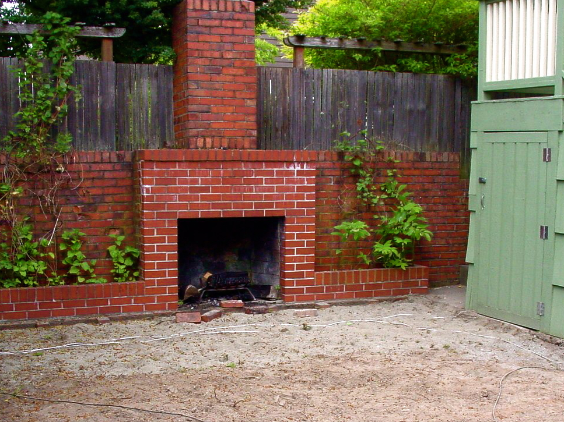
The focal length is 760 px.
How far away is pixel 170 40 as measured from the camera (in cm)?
852

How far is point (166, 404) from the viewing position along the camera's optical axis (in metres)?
4.85

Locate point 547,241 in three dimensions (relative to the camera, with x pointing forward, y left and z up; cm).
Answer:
(651, -229, -26)

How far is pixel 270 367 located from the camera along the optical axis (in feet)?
18.9

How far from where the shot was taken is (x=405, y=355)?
19.9ft

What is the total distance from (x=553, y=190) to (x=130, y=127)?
13.0 ft

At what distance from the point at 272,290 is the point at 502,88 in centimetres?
307

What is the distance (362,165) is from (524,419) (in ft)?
13.0

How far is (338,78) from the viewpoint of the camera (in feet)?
26.6

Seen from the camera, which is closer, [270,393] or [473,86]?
[270,393]

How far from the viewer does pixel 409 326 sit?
702cm

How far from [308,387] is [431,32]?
5350mm

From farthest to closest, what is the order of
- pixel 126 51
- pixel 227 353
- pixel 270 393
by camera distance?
pixel 126 51, pixel 227 353, pixel 270 393

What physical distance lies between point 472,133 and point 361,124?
132cm

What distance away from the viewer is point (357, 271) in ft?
26.2

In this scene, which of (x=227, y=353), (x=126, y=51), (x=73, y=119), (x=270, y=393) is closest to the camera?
(x=270, y=393)

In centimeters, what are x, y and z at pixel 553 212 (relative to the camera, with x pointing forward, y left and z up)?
(644, -232, -1)

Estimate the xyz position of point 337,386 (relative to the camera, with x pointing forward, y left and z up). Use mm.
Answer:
(5257, -389, -1225)

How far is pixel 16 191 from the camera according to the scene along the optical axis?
22.6ft

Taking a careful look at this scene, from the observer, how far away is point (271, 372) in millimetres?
5611

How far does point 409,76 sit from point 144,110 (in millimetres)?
2904

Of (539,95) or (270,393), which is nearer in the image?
(270,393)

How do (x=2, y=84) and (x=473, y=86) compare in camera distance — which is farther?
(x=473, y=86)
